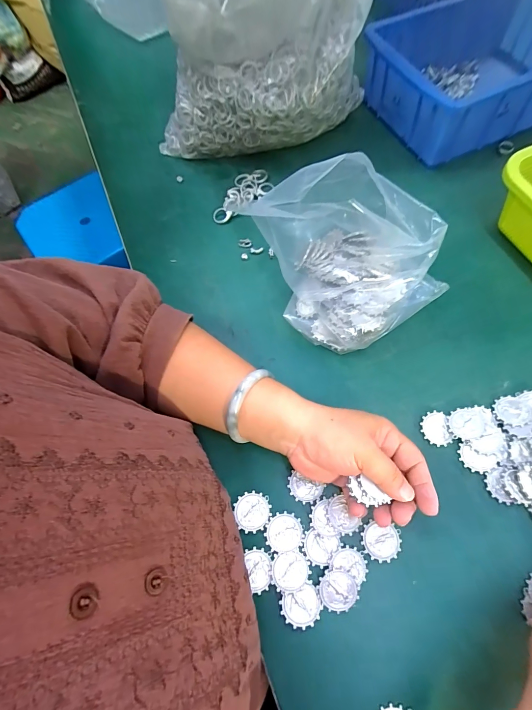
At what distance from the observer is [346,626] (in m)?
0.233

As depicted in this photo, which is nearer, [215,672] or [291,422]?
[215,672]

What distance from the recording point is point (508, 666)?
0.206m

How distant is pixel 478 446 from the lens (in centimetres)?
28.0

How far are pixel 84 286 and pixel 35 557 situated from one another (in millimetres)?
207

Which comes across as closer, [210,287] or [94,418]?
[94,418]

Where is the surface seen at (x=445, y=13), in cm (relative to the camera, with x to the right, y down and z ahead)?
(26.9, -49.6, 51.1)

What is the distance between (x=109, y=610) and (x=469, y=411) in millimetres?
323

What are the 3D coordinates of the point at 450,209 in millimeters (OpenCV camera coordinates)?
(241, -182, 420)

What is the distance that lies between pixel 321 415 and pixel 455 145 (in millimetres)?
446

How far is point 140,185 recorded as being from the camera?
0.502 m

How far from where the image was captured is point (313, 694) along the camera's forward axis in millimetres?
218

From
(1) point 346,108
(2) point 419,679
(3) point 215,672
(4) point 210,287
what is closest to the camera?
(3) point 215,672

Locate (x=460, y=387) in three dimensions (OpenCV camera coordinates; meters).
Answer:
(0.204, 0.038, 0.318)

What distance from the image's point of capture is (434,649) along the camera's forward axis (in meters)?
0.220

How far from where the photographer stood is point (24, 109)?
173.8cm

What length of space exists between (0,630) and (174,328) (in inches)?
8.46

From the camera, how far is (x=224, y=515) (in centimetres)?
23.4

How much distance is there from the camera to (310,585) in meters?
0.249

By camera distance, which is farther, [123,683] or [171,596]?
[171,596]

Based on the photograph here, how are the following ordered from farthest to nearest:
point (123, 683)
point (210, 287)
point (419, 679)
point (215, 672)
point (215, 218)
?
point (215, 218) > point (210, 287) > point (419, 679) > point (215, 672) > point (123, 683)

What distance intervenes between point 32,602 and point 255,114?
473 millimetres

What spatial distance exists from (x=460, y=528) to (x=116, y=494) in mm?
279
